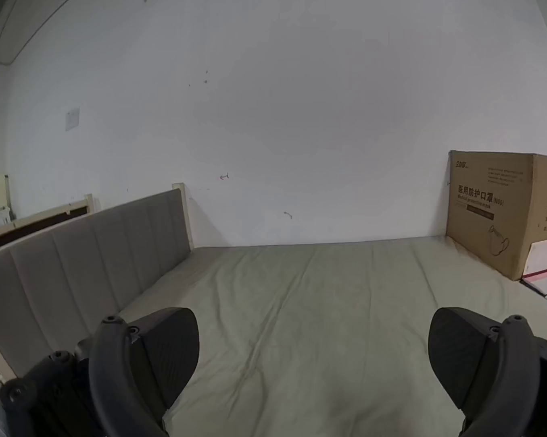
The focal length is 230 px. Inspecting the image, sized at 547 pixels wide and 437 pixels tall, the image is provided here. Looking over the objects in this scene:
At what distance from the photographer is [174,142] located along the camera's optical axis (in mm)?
1211

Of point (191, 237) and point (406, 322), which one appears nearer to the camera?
point (406, 322)

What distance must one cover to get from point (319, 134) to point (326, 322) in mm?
863

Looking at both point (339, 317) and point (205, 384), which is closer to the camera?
point (205, 384)

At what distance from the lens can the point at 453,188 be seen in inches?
38.65

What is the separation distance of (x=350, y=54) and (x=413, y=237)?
106.9cm

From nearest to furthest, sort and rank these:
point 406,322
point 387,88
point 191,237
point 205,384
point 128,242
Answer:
1. point 205,384
2. point 406,322
3. point 128,242
4. point 387,88
5. point 191,237

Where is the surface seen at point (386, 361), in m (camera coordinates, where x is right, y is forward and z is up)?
(0.241, 0.416, -0.335)

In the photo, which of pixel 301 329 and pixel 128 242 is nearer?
pixel 301 329

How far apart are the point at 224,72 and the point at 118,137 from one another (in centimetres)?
83.5

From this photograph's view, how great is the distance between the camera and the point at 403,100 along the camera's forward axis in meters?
0.95

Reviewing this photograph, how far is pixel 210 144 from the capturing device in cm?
118.0

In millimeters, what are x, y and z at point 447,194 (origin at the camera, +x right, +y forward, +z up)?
(971, 1027, 129)

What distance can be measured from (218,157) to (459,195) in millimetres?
1308

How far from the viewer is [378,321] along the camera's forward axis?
55.6 centimetres

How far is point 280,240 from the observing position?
125.4 centimetres

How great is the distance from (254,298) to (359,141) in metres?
0.88

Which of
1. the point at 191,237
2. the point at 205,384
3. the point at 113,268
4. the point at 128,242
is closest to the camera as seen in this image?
the point at 205,384

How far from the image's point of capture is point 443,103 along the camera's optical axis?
2.945ft

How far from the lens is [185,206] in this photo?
4.161 ft

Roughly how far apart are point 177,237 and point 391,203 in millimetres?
1143

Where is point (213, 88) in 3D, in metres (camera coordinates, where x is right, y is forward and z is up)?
(-0.346, 1.097, 0.690)

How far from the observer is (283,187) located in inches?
46.26
